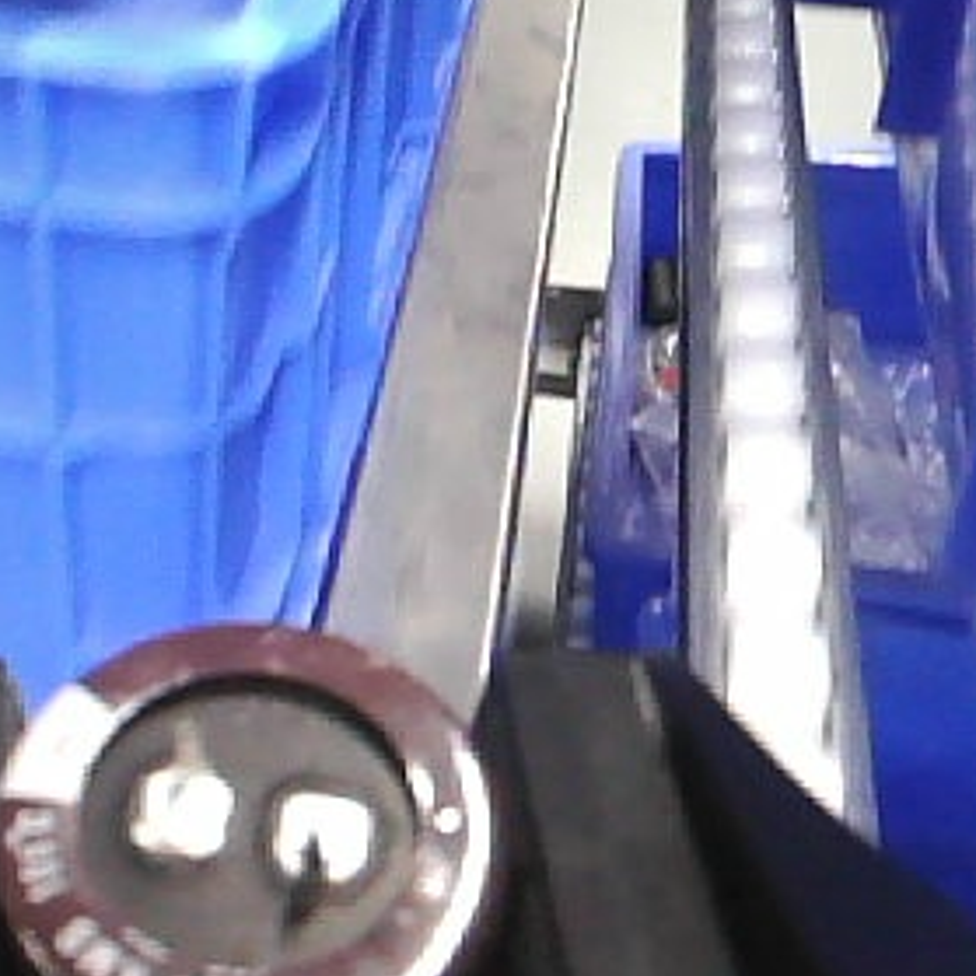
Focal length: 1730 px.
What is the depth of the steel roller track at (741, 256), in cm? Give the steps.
Real span ≈ 4.1 cm
Edges: (682, 263), (818, 249)
Apparent span = √((818 - 682)² + (263 - 249)²) = 137 px
Depth = focal length × real span / apparent span = 1730 × 4.1 / 137 = 51.8 cm
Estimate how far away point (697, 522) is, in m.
0.44
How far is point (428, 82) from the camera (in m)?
0.59
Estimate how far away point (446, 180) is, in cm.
52.6
